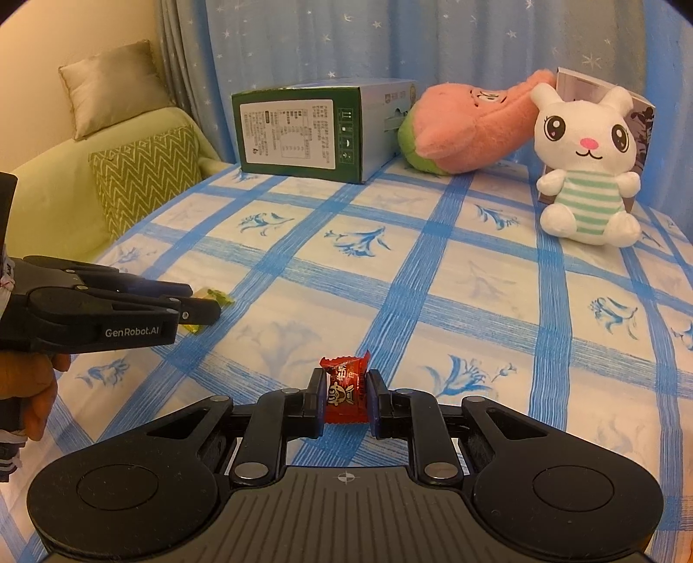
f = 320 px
Which is farther away in this picture, the counter at (476, 277) or the red candy at (345, 392)? Answer in JSON.
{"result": "counter"}
distance the red candy at (345, 392) and the counter at (476, 277)
Measure in cm. Answer in JSON.
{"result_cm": 17.0}
The spot at (326, 257) is how far from the camera in cm? Answer in JSON.
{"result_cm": 28.1}
